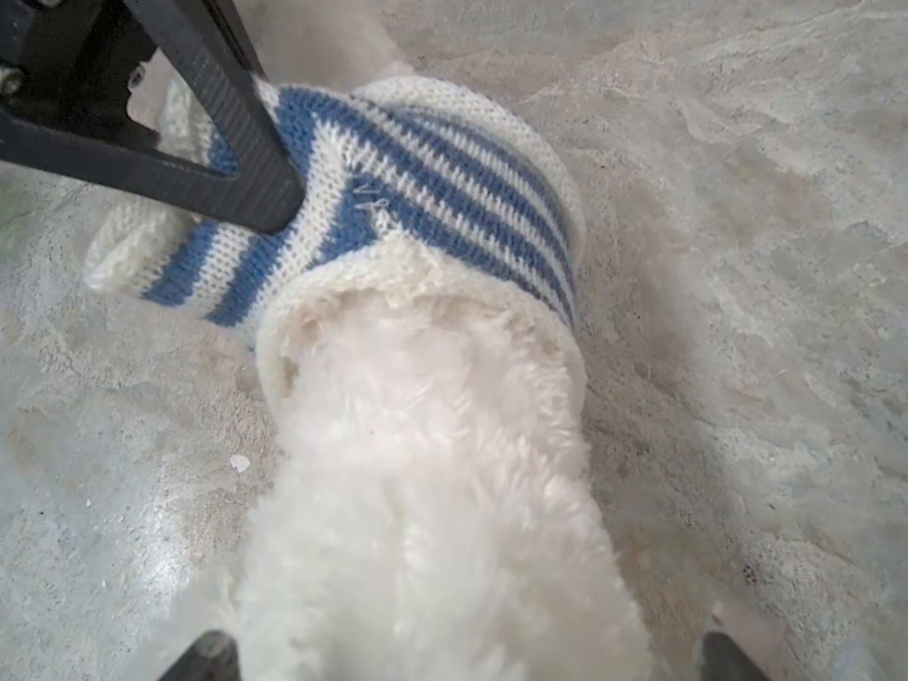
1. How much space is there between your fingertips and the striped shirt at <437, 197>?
Approximately 89 mm
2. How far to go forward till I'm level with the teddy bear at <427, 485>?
Approximately 34 mm
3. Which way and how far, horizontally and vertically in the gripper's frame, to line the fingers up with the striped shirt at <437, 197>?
1 mm left and 45 mm up
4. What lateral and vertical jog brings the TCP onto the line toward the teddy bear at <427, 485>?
2 mm left and 4 mm up
